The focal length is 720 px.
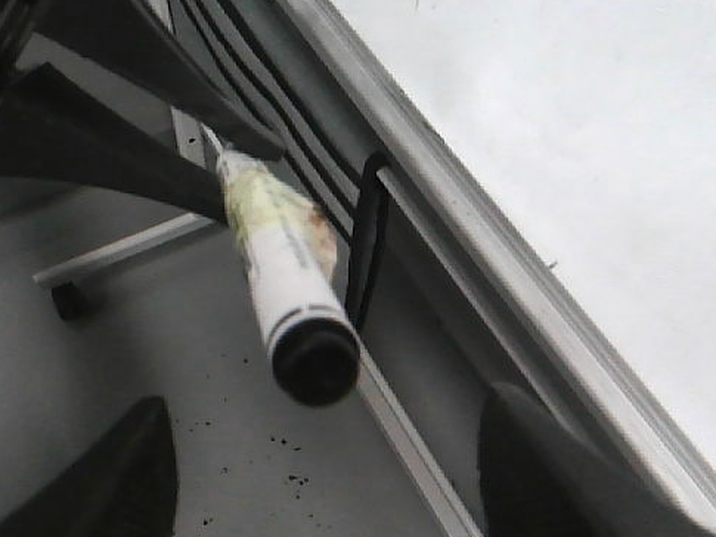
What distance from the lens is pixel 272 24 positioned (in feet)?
1.787

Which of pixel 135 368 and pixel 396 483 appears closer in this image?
pixel 396 483

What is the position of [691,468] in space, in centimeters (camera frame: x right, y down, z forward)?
(11.9, 7.1, 26.7)

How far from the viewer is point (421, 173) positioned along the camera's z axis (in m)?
0.342

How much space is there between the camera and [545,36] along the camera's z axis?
0.976 ft

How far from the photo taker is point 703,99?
0.260 m

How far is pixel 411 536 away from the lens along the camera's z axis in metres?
1.067

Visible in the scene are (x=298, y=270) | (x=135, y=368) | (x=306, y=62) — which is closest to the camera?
(x=298, y=270)

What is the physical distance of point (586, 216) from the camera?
0.955ft

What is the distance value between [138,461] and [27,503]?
1.4cm

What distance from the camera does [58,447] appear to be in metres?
1.142

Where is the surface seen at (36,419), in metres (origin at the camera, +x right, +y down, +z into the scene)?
(-0.521, 0.244, 1.165)

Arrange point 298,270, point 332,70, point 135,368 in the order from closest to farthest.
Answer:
point 298,270, point 332,70, point 135,368

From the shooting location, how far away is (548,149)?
300mm

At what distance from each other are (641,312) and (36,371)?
114.4 cm

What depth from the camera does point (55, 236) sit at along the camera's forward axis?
4.405 feet

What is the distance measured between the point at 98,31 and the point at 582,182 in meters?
0.196

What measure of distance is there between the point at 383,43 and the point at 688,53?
0.481 ft

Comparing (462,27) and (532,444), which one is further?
(462,27)

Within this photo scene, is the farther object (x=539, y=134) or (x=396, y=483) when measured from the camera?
(x=396, y=483)

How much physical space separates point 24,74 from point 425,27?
0.206m

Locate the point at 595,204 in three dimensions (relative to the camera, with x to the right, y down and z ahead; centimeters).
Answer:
(9.3, -2.5, 28.8)

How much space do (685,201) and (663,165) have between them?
15 mm
